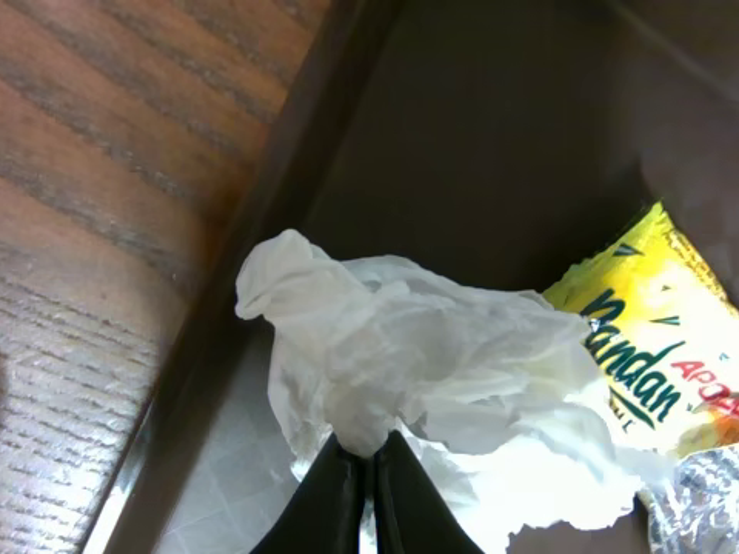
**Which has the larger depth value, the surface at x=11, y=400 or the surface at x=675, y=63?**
the surface at x=675, y=63

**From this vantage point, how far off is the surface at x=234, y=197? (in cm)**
10.7 cm

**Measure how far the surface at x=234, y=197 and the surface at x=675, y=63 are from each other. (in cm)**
11.6 cm

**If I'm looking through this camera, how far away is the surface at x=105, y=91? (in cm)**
9.7 cm

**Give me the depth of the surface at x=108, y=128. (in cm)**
9.8 cm

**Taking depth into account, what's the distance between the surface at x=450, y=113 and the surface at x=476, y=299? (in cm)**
4.4 cm

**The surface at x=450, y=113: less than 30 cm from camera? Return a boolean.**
true

